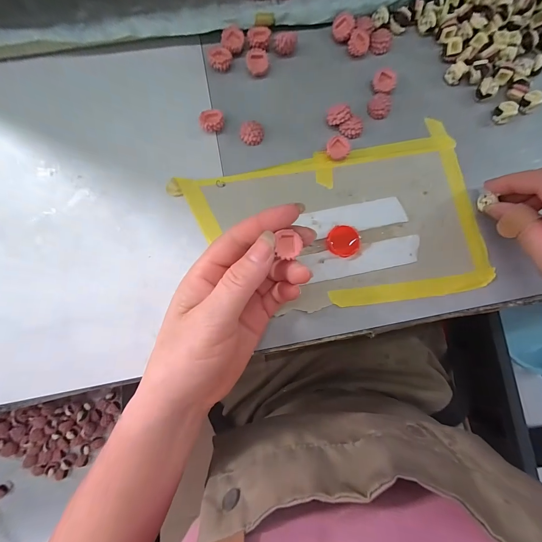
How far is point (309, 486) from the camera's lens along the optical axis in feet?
0.505

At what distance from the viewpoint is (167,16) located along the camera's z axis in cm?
22.6

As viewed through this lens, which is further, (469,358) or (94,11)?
(469,358)

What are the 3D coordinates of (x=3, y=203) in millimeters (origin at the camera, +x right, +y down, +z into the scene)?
(-219, -55, 217)

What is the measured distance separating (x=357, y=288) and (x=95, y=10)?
1.056 feet

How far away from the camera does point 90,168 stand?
0.230 m

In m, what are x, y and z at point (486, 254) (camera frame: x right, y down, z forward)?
(0.187, -0.015, 0.231)

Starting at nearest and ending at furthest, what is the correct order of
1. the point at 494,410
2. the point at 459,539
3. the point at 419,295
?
1. the point at 459,539
2. the point at 419,295
3. the point at 494,410

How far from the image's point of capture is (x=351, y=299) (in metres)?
0.220

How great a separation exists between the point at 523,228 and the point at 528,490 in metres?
0.174

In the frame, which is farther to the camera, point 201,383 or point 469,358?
point 469,358

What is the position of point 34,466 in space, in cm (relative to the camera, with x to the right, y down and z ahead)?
(-40.4, 33.4, 45.6)

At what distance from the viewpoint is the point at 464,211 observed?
0.235 metres

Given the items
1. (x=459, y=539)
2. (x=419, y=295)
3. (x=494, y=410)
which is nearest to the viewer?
(x=459, y=539)

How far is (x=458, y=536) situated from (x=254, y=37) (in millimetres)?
381

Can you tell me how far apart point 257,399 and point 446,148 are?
13.25 inches

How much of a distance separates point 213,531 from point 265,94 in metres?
0.326

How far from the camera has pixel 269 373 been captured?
341 mm

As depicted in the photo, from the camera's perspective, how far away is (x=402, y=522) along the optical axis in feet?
0.514

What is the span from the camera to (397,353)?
0.323 m

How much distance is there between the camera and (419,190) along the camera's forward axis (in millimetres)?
235

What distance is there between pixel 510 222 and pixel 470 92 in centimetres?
13.2

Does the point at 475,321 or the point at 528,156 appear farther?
the point at 475,321
